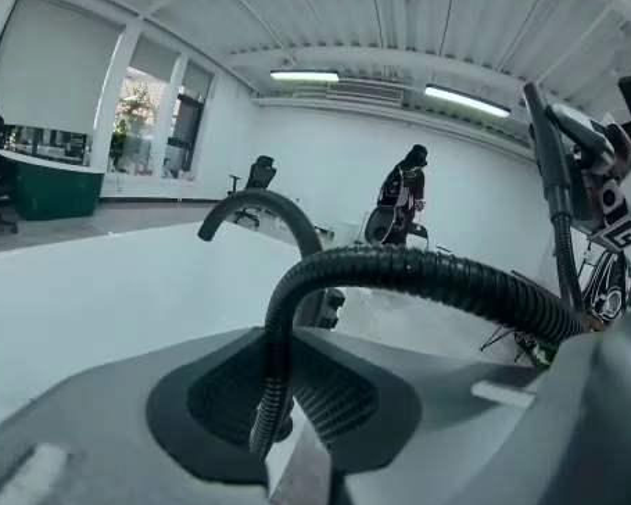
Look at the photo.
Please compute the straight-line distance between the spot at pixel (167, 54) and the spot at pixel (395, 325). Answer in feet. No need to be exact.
Around 15 feet
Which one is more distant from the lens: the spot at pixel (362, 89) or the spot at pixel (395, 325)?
The spot at pixel (362, 89)
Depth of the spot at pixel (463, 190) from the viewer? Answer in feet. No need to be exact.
Around 11 feet
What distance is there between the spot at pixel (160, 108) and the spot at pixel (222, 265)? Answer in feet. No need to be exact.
Around 10 feet
